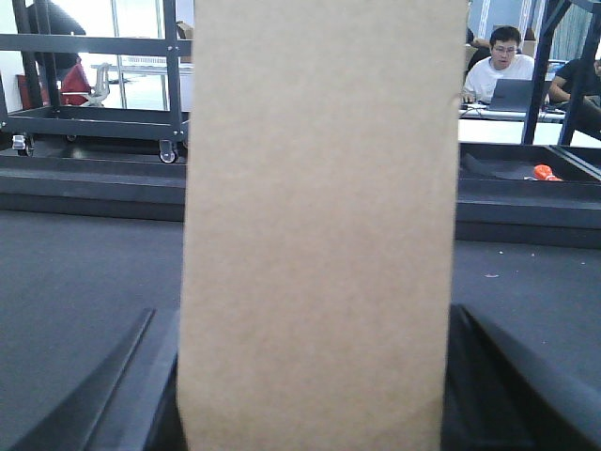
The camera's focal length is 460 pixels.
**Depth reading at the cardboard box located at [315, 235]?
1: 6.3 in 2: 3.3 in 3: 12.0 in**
2

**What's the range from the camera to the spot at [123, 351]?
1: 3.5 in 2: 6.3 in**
1

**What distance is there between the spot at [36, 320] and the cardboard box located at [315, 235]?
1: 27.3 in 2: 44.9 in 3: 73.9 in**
1

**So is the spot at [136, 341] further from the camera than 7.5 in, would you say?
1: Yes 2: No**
2

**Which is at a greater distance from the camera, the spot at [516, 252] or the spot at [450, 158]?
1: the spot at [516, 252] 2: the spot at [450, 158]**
1

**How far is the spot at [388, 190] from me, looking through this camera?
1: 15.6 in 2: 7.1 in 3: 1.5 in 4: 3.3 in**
4

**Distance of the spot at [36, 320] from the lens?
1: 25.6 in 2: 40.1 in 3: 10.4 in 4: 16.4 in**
1

